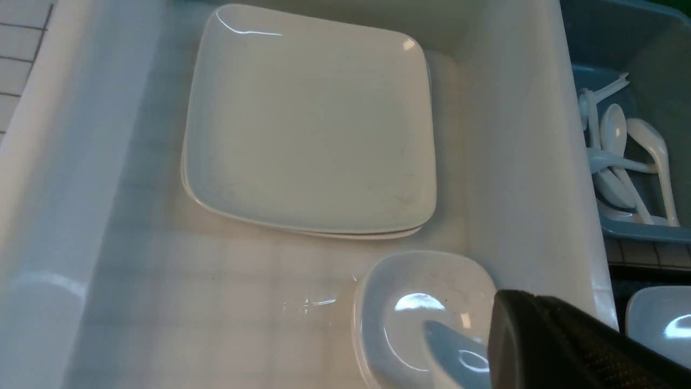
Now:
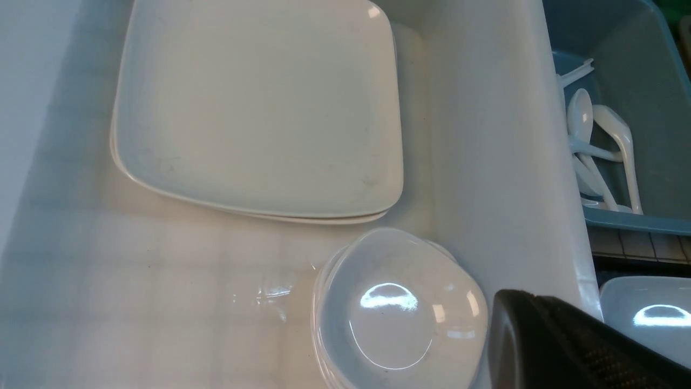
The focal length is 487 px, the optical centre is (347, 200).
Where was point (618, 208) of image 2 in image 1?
[652, 219]
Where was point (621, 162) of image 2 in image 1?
[656, 174]
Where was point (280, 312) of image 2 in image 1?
[326, 319]
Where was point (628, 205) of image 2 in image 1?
[664, 216]
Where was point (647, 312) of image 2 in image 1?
[678, 323]
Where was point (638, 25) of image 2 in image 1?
[671, 39]
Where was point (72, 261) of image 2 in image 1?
[150, 274]
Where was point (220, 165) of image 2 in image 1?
[271, 189]
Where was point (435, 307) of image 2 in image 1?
[462, 315]
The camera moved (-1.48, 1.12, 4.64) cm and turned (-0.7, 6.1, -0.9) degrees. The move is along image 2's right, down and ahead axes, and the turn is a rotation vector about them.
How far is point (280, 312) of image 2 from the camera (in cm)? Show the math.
Same point in image 1: (326, 319)
Lens distortion: small
With the camera's turn undone = (326, 319) rotated by (0.7, -6.1, 0.9) degrees = (272, 313)
Parallax in x = 272 - 280 = -8 px, too small to triangulate
Depth ≈ 38.0 cm
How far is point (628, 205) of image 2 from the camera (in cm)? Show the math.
Same point in image 1: (664, 216)
Lens distortion: small
With the camera's turn undone = (664, 216) rotated by (0.7, -6.1, 0.9) degrees = (594, 214)
Parallax in x = 594 - 628 = -34 px
Pixels from centre = 594 - 347 = 247 px
Depth = (focal length × move right - pixels from centre × move ahead) / parallax = (487 × (-1.48) - 247 × 4.64) / (-34) = (-720.76 - 1146.08) / (-34) = -1866.84 / (-34) = 54.9 cm
